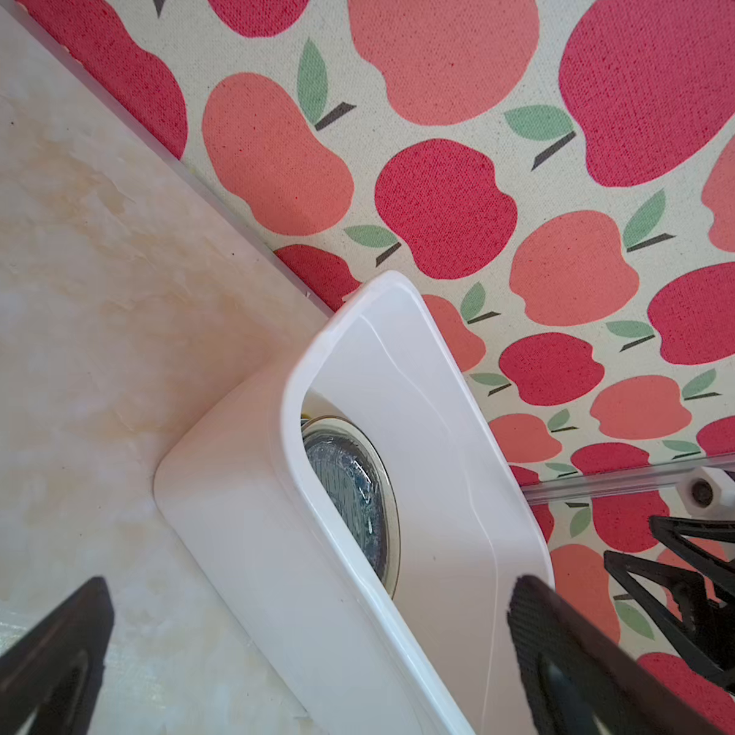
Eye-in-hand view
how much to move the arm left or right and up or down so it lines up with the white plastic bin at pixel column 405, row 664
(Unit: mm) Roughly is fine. right by 47 mm, down by 136 mm
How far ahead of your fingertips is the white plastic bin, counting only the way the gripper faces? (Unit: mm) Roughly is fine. 59 mm
